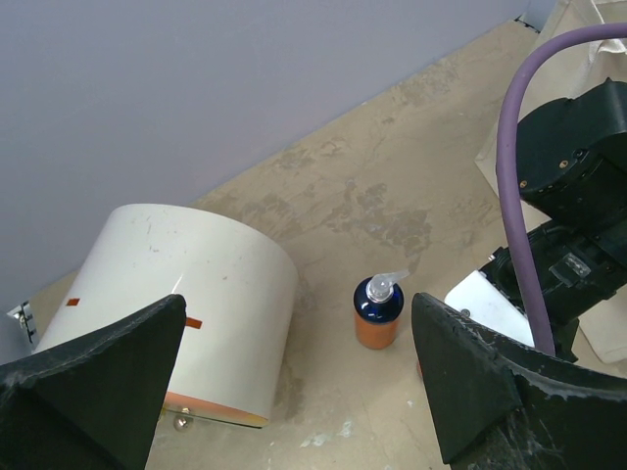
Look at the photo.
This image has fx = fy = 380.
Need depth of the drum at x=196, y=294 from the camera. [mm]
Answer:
Roughly 332 mm from the viewpoint.
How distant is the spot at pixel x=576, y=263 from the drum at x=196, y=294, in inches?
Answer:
Looks like 11.3 in.
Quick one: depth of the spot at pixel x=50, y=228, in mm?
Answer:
Estimated at 570 mm.
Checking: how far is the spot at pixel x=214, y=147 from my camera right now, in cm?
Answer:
It's about 63.6 cm away.
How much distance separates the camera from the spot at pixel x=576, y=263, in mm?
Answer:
235 mm.
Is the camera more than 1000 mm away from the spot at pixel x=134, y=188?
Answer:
no
